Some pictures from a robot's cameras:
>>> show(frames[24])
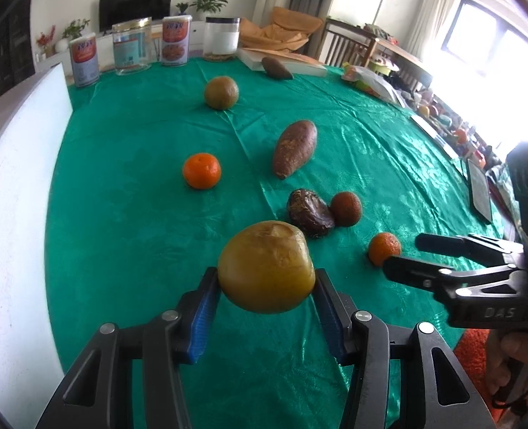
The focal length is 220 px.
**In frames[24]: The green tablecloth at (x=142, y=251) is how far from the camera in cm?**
15 centimeters

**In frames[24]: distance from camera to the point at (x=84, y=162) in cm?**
19 centimeters

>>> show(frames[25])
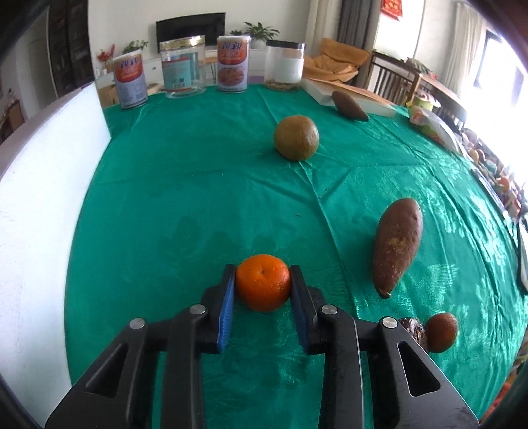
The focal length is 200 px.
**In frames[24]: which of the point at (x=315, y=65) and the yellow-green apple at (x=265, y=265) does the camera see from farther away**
The point at (x=315, y=65)

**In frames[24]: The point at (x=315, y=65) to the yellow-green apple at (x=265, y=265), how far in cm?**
55 centimeters

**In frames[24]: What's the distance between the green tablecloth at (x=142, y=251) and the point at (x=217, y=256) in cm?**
6 centimeters

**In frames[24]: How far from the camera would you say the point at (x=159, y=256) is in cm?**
15 centimeters

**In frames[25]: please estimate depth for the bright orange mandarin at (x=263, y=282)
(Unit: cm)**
10 centimeters

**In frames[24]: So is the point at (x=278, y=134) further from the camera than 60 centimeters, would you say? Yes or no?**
No

